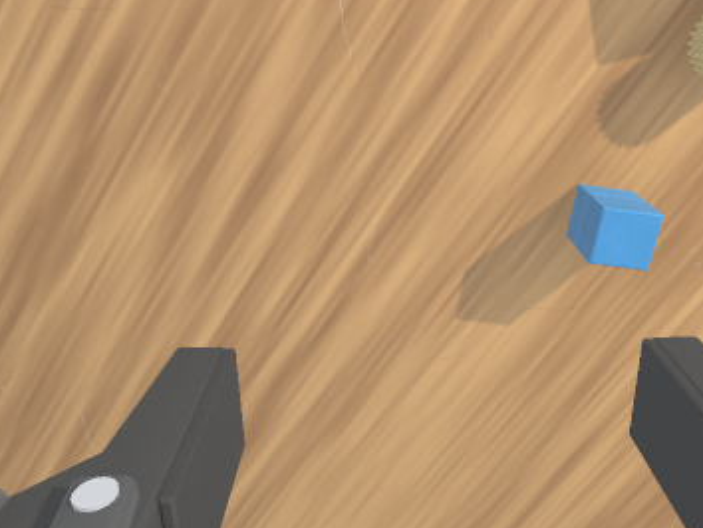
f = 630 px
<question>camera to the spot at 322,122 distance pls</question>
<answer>21.2 cm.</answer>
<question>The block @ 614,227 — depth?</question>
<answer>19.1 cm.</answer>
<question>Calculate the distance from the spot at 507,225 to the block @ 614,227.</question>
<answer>4.1 cm.</answer>
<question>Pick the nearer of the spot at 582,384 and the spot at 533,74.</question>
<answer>The spot at 533,74.</answer>
